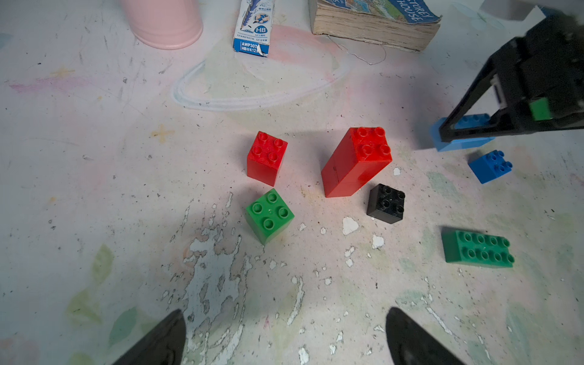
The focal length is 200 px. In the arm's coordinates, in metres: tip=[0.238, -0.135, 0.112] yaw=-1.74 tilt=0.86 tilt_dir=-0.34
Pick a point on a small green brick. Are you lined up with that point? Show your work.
Small green brick: at (268, 214)
Spot straight below the gripper: (264, 296)
Gap right in the picture ≈ -0.003 m
Gap up in the picture ≈ 0.063 m
Picture right, in the arm's axes = (cos(yaw), sin(yaw)) = (cos(-1.74), sin(-1.74)) = (-0.168, -0.986)
Picture up, in the arm's axes = (-sin(yaw), cos(yaw)) = (0.986, -0.168)
Move = gap right × picture right + gap up × picture up = -0.003 × (-0.168, -0.986) + 0.063 × (0.986, -0.168) = (0.063, -0.008) m
New position = tip + move = (0.238, -0.135) + (0.063, -0.008) = (0.301, -0.143) m
Length of the move = √(0.063² + (-0.008)²) = 0.064 m
Lined up (within 0.02 m)? 0.064 ≥ 0.02, so no
